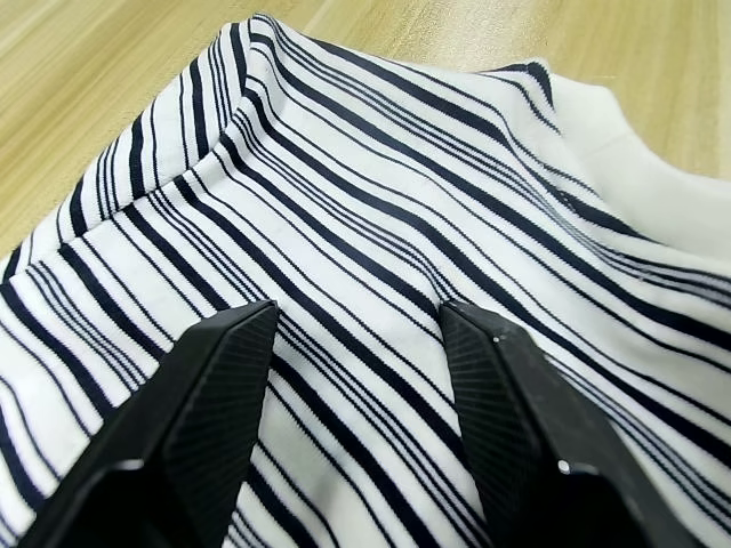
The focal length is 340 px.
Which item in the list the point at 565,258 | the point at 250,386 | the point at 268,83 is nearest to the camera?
the point at 250,386

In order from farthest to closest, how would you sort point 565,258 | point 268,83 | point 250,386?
point 268,83, point 565,258, point 250,386

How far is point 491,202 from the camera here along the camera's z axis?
0.365 feet

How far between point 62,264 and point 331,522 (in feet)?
0.380

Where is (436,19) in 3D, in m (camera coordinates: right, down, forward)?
(0.031, -0.128, 0.162)

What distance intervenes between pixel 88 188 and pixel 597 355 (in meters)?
0.177

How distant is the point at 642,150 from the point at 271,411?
0.139m

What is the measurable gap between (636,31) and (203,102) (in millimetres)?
186

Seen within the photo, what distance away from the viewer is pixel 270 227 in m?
0.117

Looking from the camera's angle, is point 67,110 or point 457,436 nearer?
point 457,436

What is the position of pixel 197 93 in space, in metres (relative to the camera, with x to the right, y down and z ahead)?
(-0.070, -0.081, 0.140)

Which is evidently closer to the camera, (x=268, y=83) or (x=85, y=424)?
(x=85, y=424)

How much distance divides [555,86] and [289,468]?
0.153m

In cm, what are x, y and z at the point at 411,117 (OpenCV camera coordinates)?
(1.5, -6.4, 12.7)

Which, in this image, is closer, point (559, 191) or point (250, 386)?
point (250, 386)

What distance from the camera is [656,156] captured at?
0.109 m

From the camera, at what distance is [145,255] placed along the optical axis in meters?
0.115

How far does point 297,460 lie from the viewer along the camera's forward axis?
0.289 feet

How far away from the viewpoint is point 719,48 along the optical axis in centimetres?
14.0

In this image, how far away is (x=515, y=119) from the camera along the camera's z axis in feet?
0.393

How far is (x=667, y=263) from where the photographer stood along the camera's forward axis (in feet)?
0.304

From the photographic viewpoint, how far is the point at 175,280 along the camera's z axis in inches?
4.37

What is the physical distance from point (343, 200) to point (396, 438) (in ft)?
0.252
